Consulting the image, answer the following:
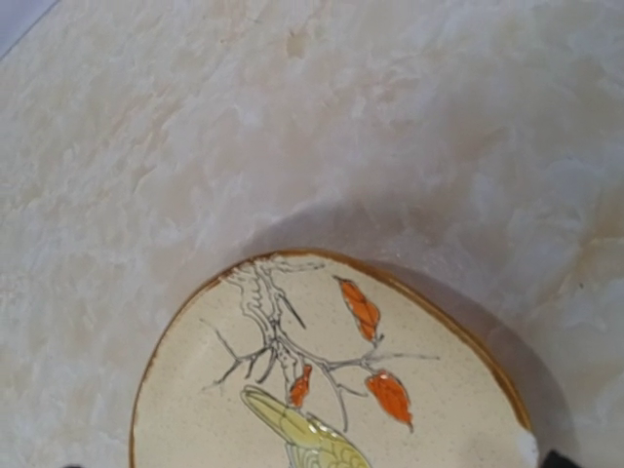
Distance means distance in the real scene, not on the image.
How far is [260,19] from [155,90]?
0.095 m

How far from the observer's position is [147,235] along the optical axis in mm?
320

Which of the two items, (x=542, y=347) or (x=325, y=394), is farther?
(x=325, y=394)

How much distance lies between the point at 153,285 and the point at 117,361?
0.193ft

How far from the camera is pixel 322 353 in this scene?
221 mm

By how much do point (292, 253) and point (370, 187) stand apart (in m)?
0.057

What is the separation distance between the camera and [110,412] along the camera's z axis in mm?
307

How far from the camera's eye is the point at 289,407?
0.735 ft

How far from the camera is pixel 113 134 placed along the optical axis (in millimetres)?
360

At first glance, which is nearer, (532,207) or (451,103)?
(532,207)

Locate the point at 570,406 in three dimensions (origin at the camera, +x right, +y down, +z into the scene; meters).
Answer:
(0.109, 0.071, 0.185)

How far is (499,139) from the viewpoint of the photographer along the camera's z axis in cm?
22.1

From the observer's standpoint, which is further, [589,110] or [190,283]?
[190,283]

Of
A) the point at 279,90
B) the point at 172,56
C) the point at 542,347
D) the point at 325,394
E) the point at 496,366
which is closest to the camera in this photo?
the point at 496,366

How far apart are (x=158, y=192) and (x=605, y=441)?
288 mm

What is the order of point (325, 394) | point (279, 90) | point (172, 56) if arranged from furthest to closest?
point (172, 56) > point (279, 90) > point (325, 394)

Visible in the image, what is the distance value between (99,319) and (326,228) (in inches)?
7.10

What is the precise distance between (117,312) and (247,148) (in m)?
0.141

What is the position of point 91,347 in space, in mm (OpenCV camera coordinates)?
(-151, 79, 327)

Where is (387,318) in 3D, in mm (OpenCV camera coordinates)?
(33, 35, 203)

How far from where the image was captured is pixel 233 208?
28.9cm

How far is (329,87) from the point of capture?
273mm

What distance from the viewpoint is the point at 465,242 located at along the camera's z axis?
8.68 inches
